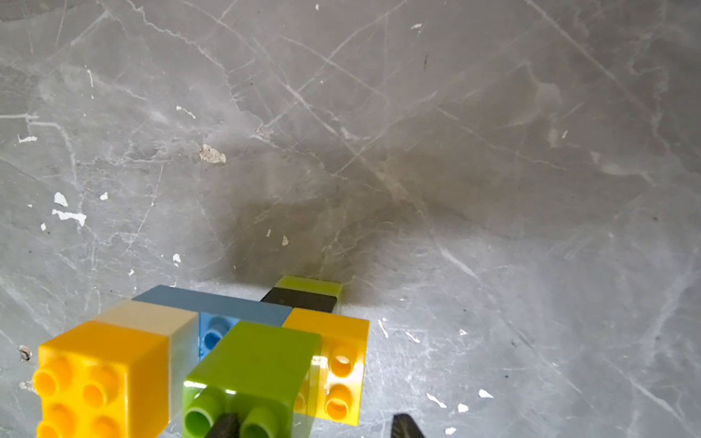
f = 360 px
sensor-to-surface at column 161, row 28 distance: 18.2cm.
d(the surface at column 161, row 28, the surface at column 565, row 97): 20.0cm.
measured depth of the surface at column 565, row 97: 16.9cm.
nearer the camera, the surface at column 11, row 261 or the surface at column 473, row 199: The surface at column 473, row 199.
